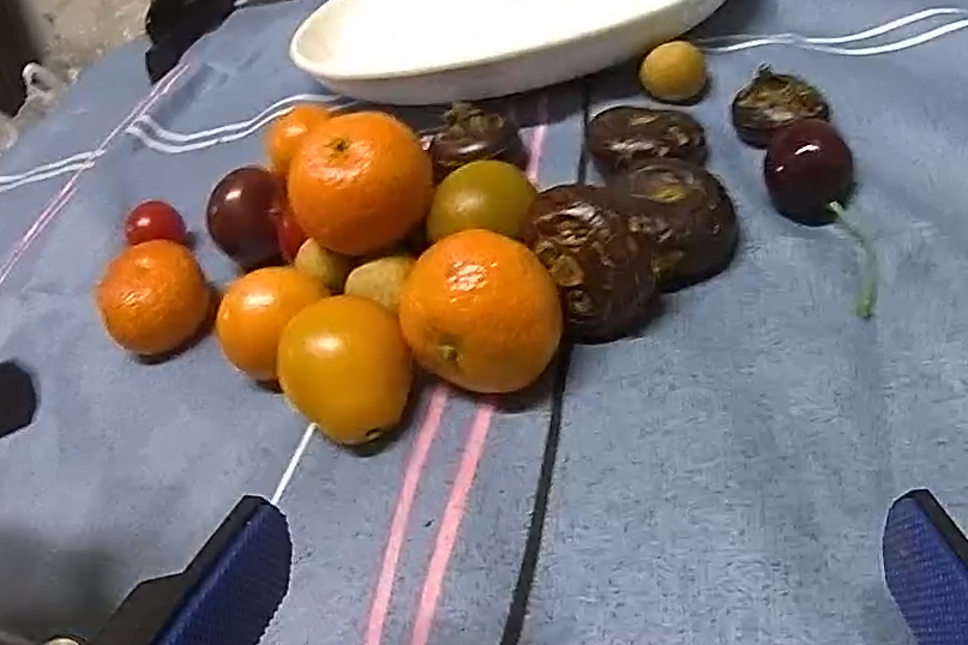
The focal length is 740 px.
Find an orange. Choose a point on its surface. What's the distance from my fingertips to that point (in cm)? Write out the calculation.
Where the fingertips would meet: pixel (596, 495), depth ≈ 12.9 cm
Orange: pixel (476, 301), depth ≈ 17.7 cm
Ahead = object depth - fingertip depth = 17.7 - 12.9 = 4.8 cm
Right of the fingertips ≈ -2.8 cm
Down from the fingertips ≈ -3.4 cm
Total distance = √(ahead² + right² + down²) = √(4.8² + (-2.8)² + (-3.4)²) = 6.5 cm
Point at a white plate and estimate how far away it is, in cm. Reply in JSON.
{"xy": [529, 4], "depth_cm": 40.9}
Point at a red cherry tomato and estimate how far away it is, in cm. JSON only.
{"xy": [150, 219], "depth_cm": 28.1}
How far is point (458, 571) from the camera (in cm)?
15.4
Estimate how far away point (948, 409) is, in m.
0.16
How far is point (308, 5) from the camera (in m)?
0.53
